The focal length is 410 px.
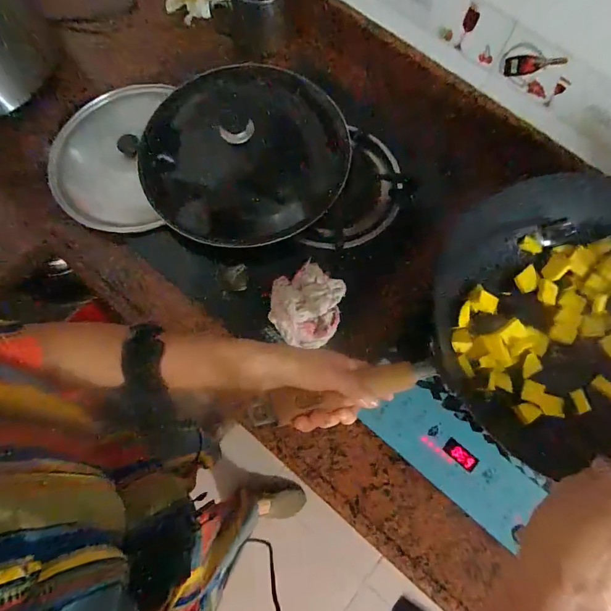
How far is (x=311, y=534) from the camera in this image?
3.432 feet

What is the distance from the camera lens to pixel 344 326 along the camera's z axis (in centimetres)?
59.6

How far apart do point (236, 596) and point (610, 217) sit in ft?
3.638

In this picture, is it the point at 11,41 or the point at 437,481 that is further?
the point at 11,41

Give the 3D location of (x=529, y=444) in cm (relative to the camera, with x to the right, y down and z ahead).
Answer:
(28.1, 17.4, 51.3)

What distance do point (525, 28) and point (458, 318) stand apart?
375 mm

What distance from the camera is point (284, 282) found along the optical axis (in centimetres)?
58.6

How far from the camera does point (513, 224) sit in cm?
55.8

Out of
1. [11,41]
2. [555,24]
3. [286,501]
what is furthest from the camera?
[286,501]

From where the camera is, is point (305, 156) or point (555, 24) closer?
point (555, 24)

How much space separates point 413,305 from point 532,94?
0.337 m

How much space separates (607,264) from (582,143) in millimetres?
179

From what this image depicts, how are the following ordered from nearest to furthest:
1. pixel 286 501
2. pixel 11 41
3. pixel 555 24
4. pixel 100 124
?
pixel 555 24 < pixel 11 41 < pixel 100 124 < pixel 286 501

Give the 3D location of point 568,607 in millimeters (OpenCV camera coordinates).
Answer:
(156, 180, 243)

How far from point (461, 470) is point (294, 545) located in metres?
0.675

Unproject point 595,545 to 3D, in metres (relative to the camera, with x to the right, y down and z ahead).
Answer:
(0.183, 0.152, 0.257)

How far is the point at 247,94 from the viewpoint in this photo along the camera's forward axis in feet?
2.160

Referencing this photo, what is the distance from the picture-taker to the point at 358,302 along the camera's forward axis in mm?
600

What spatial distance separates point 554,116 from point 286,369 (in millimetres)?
524

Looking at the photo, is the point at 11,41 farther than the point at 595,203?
Yes

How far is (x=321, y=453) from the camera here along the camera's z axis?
550 mm

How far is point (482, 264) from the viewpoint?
57.1 centimetres

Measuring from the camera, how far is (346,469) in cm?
55.1
